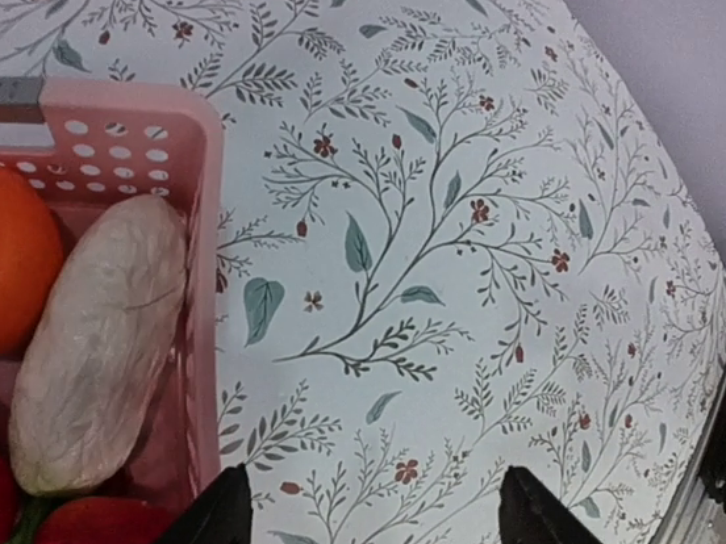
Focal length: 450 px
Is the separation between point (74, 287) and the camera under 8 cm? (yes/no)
no

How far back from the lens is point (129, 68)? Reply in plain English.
The depth is 21 cm.

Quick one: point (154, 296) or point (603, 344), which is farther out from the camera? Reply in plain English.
Probably point (603, 344).

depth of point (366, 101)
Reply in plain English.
26 cm, roughly.

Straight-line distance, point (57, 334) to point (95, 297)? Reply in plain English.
Close to 2 cm.

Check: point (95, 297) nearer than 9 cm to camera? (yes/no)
no

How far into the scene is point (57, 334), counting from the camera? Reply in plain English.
Approximately 13 cm.

